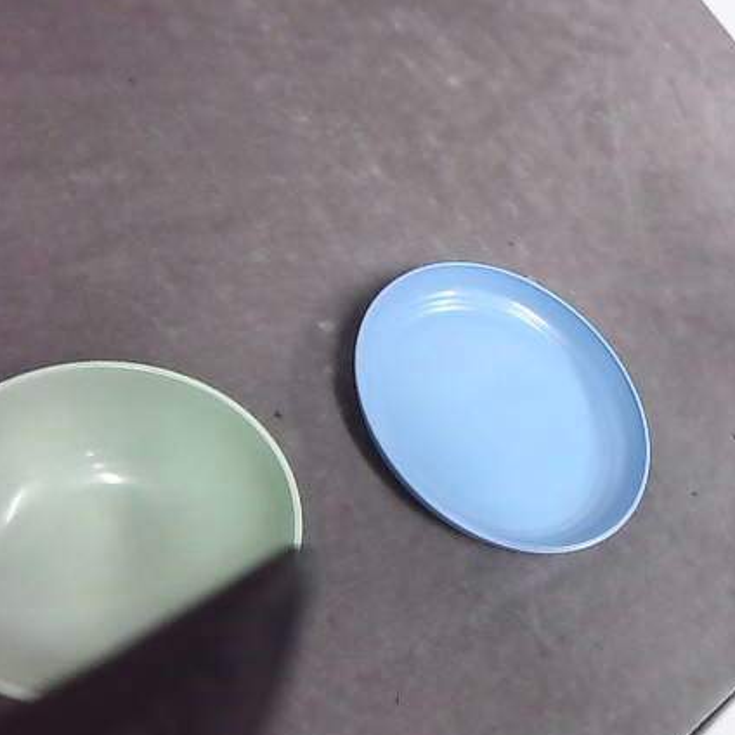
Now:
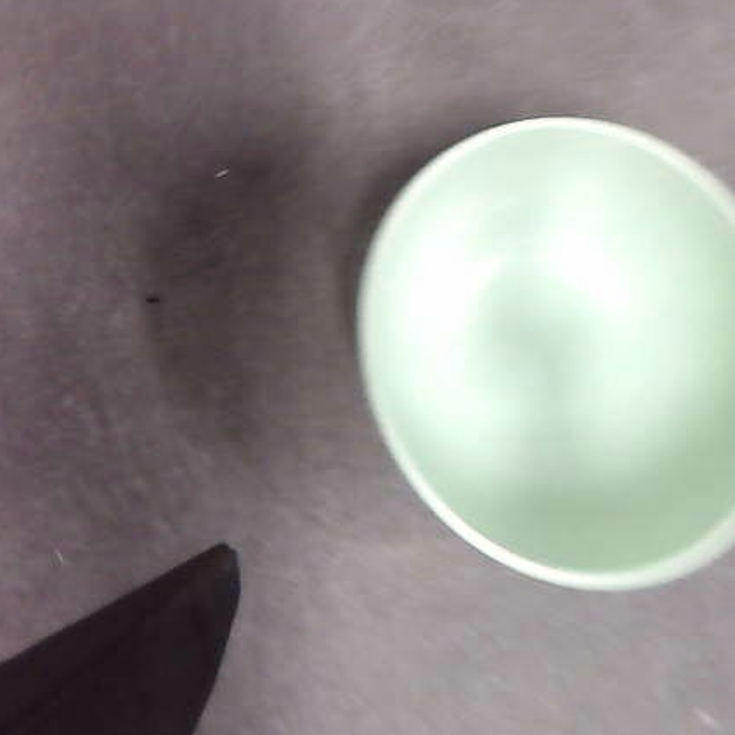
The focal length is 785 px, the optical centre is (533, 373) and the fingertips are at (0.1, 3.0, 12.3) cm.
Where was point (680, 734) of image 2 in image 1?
out of view
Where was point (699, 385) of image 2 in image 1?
[246, 543]
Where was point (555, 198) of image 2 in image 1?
[96, 425]
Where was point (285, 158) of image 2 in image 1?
out of view
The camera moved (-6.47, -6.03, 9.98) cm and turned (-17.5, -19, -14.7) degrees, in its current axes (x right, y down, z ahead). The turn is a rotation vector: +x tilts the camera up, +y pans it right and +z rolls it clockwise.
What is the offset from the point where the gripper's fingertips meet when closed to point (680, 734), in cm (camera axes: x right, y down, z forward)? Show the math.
Same point in image 1: out of view, so can't triangulate
Depth by eye ≈ 27.3 cm
Right of the camera = (x - centre x) × depth / focal length = (680 - 533) × 27.3 / 785 = 5.1 cm
Down from the camera = (y - centre y) × depth / focal length = (734 - 373) × 27.3 / 785 = 12.6 cm
From the fingertips = (right, down, depth) - fingertips = (5.1, 12.6, 27.3) - (0.1, 3.0, 12.3) = (5.0, 9.6, 15.0) cm
If I closed now, would that point be between the fingertips? no
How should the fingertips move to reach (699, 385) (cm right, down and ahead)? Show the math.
Same point in image 1: (246, 543)
Lens distortion: small
Corrected for the turn = (246, 543) rotated by (17.5, 19, 14.7) degrees = (517, 257)
Shift in x = 517 - 699 = -182 px
Pixels from centre = 517 - 533 = -16 px
Depth = (focal length × move right - pixels from centre × move ahead) / shift = (785 × (-6.47) - (-16) × 9.98) / (-182) = (-5078.95 - (-159.68)) / (-182) = -4919.27 / (-182) = 27.0 cm
Right of the camera = (x - centre x) × depth / focal length = (699 - 533) × 27.0 / 785 = 5.7 cm
Down from the camera = (y - centre y) × depth / focal length = (385 - 373) × 27.0 / 785 = 0.4 cm
From the fingertips = (right, down, depth) - fingertips = (5.7, 0.4, 27.0) - (0.1, 3.0, 12.3) = (5.6, -2.6, 14.7) cm
If I closed now, would that point be between the fingertips? no
